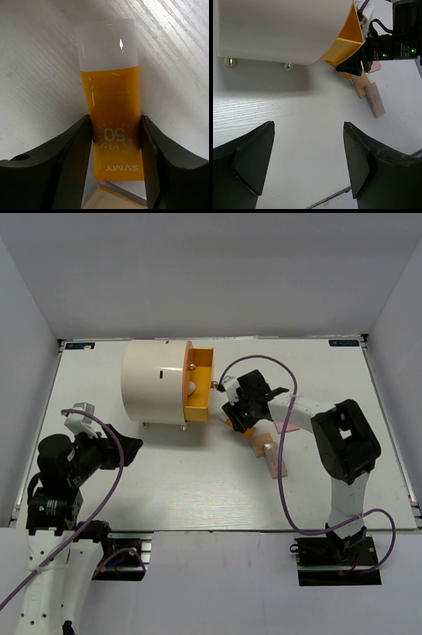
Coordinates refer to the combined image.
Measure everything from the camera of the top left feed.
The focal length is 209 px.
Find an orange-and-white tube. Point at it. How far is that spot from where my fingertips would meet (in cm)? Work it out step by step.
Where the fingertips would meet: pixel (116, 120), depth: about 14.9 cm
Orange-and-white tube: pixel (110, 107), depth: about 13.1 cm
Forward = object depth - fingertip depth = 13.1 - 14.9 = -1.8 cm
Right of the fingertips: about -0.3 cm
Down from the fingertips: about -1.0 cm
Straight-line distance = sqrt(forward^2 + right^2 + down^2) = sqrt((-1.8)^2 + (-0.3)^2 + (-1.0)^2) = 2.1 cm
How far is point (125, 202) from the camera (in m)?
0.163
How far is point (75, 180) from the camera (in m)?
0.095
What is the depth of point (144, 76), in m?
0.140
